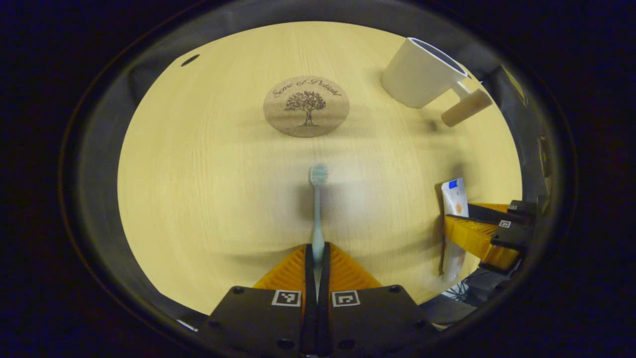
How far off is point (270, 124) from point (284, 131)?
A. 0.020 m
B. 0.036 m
A
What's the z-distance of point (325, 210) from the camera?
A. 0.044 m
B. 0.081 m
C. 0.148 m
C
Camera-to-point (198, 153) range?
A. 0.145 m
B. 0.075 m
A
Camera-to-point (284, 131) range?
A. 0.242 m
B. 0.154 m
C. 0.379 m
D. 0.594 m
B
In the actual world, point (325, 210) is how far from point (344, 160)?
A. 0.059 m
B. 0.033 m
A
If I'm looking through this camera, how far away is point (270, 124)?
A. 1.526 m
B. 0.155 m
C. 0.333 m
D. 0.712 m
B
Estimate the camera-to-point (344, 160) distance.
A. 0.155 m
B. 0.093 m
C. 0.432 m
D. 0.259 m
A
